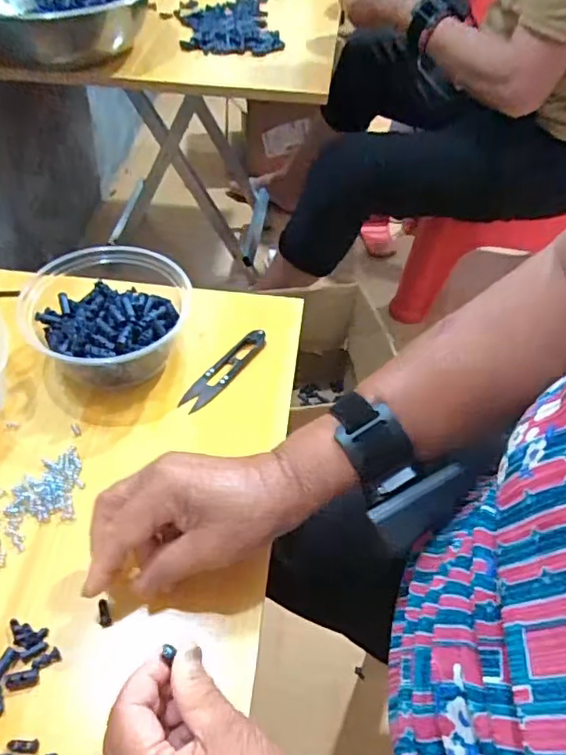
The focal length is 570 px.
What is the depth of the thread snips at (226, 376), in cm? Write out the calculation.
Edges: (182, 406), (259, 329)
Real size: about 9.3 cm
Size in the image = sqrt((259 - 182)^2 + (406 - 329)^2) = 109 px
Depth = focal length * real size / size in the image = 570 * 9.3 / 109 = 48.6 cm
